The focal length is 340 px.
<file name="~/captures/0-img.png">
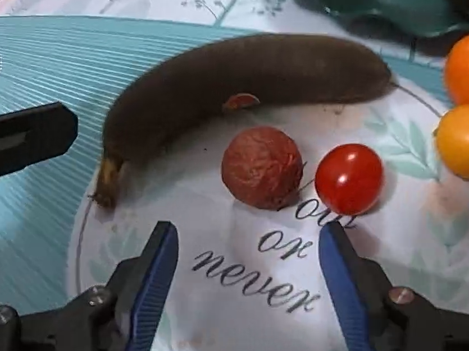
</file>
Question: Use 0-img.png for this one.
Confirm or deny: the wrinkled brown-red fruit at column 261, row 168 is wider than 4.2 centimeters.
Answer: No.

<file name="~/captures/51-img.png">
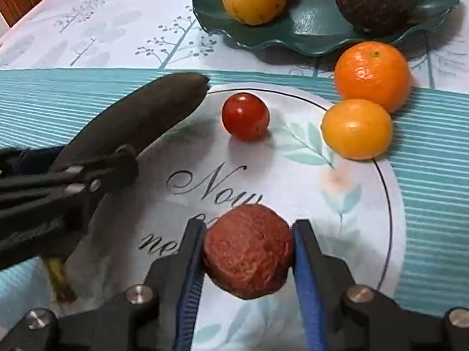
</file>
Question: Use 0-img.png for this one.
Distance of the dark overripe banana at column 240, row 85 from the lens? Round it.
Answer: 16 centimeters.

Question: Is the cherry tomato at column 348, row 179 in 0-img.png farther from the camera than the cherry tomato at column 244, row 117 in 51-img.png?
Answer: No.

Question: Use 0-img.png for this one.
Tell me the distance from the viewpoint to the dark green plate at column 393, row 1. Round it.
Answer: 20 centimeters.

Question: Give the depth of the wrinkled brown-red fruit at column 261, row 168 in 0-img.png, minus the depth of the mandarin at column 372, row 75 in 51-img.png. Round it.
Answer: -5 centimeters.

